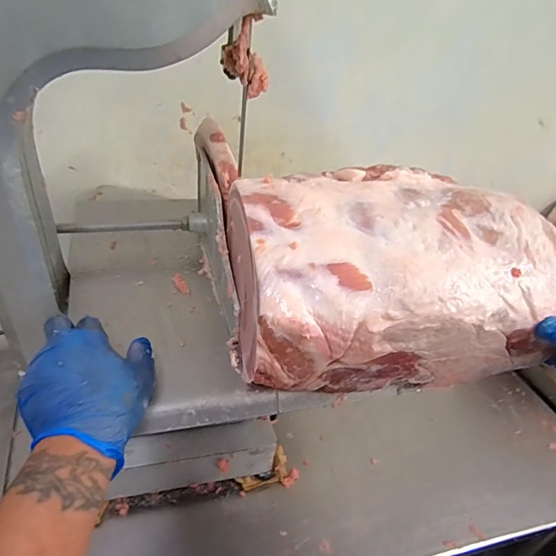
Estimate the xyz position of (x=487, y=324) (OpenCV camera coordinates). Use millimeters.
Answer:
(164, 40, 352)

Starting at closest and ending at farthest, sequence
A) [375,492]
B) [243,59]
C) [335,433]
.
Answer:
[243,59], [375,492], [335,433]

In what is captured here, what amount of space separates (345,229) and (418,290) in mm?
75

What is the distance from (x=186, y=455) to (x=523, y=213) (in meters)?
0.515

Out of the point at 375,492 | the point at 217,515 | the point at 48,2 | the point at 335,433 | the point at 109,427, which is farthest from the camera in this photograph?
the point at 335,433

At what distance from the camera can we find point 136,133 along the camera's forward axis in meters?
0.784

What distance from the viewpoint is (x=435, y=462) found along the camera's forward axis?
788mm

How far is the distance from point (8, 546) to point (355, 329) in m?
0.276

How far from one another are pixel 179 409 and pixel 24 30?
12.23 inches

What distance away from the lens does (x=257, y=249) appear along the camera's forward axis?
1.142 ft

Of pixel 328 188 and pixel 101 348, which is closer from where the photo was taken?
pixel 101 348

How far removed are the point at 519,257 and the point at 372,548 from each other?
495 mm

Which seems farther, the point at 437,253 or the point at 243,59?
the point at 243,59

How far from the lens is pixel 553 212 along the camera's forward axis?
3.937 feet

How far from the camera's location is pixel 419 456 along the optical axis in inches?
31.08

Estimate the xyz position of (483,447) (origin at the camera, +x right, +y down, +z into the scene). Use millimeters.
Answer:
(406, 340, 841)

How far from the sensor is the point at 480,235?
1.217 feet

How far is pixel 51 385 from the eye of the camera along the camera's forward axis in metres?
0.318

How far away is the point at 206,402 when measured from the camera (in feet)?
1.236

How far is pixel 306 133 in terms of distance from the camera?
2.922 ft

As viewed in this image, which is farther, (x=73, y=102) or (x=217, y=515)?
(x=73, y=102)

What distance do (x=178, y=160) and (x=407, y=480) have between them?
707mm

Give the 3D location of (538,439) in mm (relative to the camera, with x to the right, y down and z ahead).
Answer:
(522, 331, 864)
